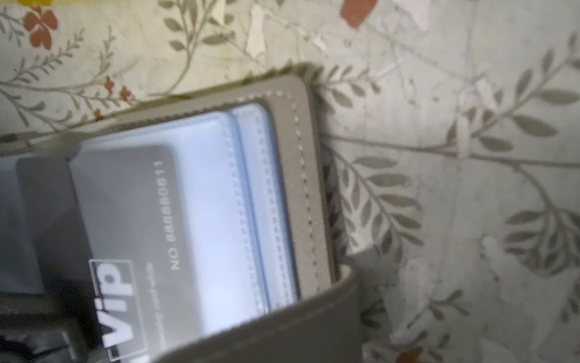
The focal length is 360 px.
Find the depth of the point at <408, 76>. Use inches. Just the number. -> 2.9
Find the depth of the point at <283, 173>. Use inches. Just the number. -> 3.4
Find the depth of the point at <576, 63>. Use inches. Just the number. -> 2.4
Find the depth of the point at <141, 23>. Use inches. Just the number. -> 4.3
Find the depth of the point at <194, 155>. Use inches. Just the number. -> 3.7
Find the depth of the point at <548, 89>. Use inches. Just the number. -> 2.5
